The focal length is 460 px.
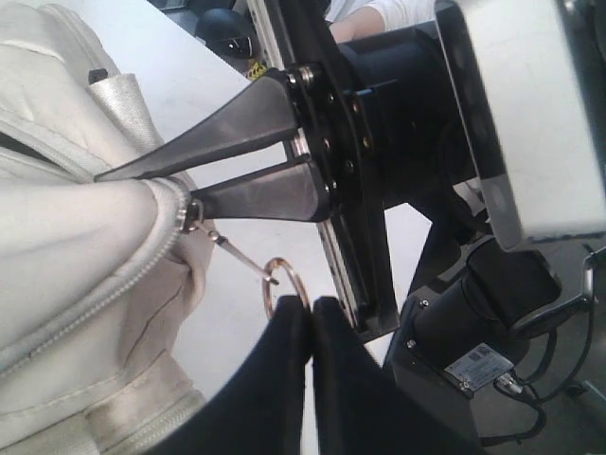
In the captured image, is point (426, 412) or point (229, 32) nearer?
point (426, 412)

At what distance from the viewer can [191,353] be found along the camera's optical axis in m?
0.387

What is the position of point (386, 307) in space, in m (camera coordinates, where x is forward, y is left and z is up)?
(0.165, -0.030, -0.036)

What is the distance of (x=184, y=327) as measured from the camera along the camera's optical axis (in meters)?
0.400

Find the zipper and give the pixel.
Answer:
[115, 285]

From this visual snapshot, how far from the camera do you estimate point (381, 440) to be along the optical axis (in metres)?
0.061

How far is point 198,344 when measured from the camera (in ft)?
1.298

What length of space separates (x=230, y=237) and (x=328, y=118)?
36.5 cm

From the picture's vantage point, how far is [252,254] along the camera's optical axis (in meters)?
0.502

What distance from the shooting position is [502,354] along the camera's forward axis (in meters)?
0.468

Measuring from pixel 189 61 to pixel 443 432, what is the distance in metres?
0.737

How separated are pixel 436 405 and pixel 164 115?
1.510ft

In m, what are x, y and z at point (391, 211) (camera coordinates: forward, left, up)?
(0.708, -0.136, -0.008)

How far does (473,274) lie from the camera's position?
47.3 cm

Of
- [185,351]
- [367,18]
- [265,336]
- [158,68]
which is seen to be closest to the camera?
[265,336]

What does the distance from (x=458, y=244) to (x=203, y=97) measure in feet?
2.490

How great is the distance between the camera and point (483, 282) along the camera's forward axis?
459mm

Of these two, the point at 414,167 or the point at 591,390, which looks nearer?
the point at 414,167
